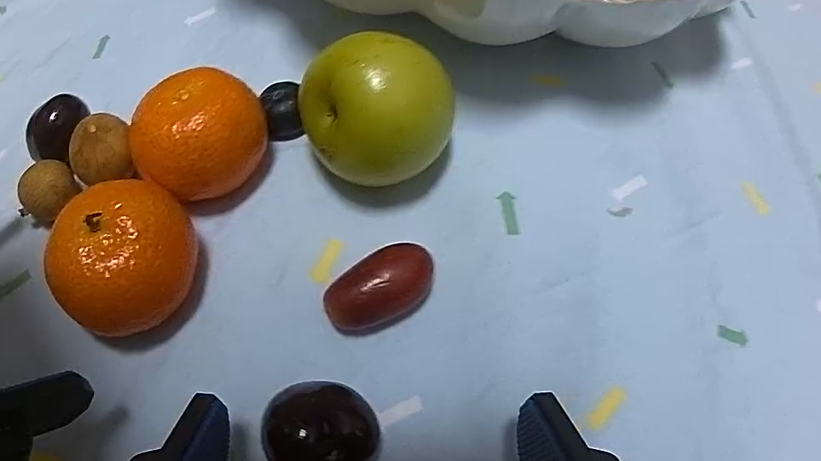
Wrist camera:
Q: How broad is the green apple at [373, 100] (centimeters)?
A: 4.6 cm or so.
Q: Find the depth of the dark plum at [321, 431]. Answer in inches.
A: Its depth is about 4.8 in.
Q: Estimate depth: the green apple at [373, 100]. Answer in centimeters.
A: Close to 14.1 cm.
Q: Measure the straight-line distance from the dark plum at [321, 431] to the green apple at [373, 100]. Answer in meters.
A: About 0.088 m, straight-line.
